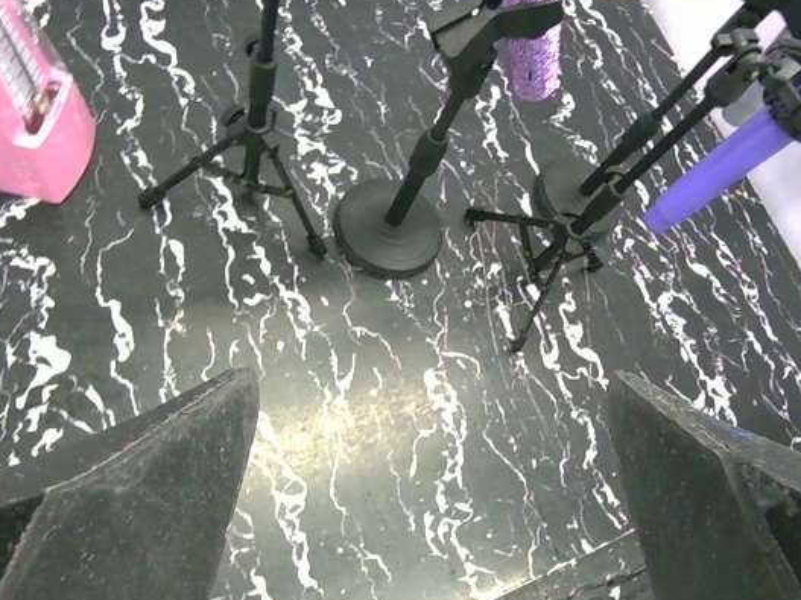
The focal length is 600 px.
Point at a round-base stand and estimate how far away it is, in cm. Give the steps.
Position in the image: (386, 252)
Edges: (339, 205), (436, 256)
Size in the image = √((436 − 339)² + (256 − 205)²) = 110 px
True size ≈ 10.7 cm
Distance = focal length × true size ÷ size in the image = 600 × 10.7 ÷ 110 = 58.4 cm
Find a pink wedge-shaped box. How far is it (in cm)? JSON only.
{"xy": [29, 128], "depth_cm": 44.8}
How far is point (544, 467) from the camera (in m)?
0.56
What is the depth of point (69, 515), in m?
0.07
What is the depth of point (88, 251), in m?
0.49
